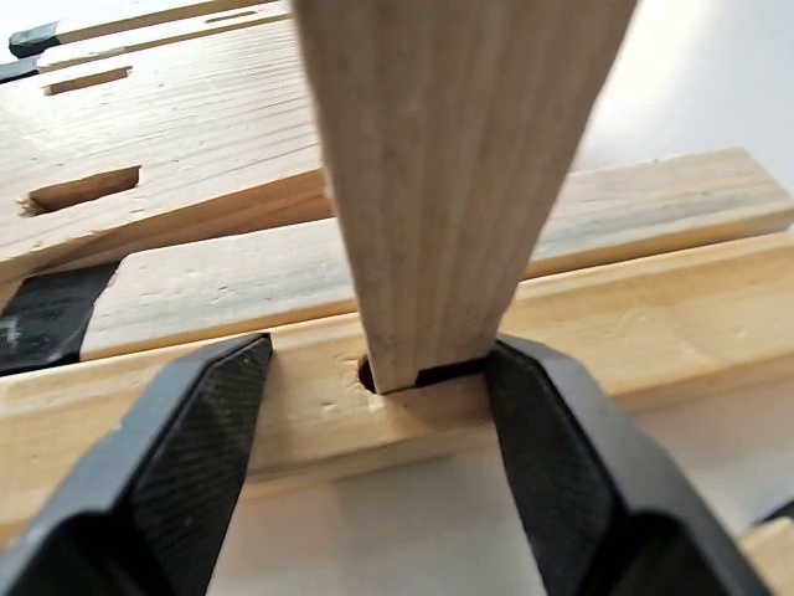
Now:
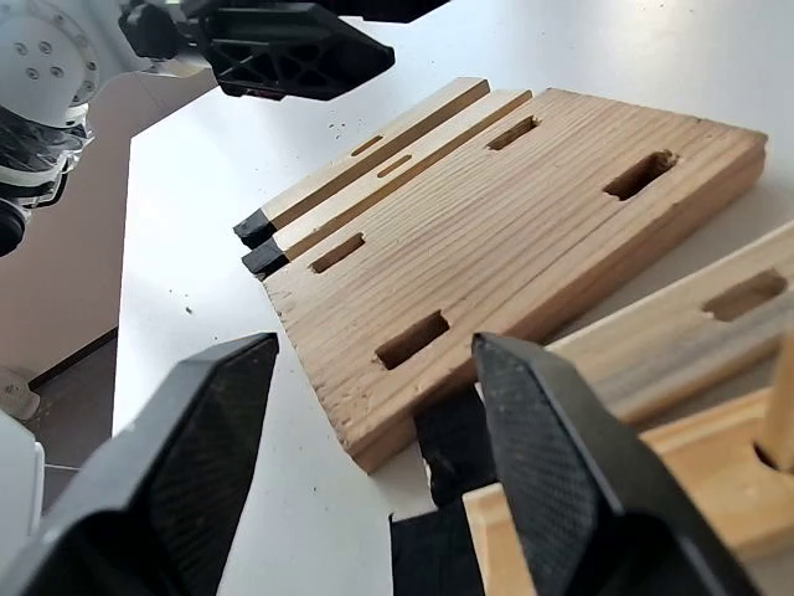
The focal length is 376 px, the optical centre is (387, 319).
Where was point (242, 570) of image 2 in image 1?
out of view
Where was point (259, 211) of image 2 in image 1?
[54, 24]
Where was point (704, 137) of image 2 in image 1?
hidden
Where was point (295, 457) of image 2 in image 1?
out of view
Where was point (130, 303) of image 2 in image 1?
out of view
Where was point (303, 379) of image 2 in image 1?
out of view
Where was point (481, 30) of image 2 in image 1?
out of view
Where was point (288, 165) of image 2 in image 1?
out of view
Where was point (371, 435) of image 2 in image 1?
out of view
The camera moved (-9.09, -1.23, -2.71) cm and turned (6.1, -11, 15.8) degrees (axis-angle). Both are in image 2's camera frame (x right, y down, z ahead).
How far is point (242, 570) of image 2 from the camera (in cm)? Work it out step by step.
In image 1: out of view, so can't triangulate
Estimated depth ≈ 15.7 cm
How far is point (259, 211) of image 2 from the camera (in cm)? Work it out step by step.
In image 1: (54, 24)
Lens distortion: too large to triangulate
Estimated depth ≈ 30.4 cm
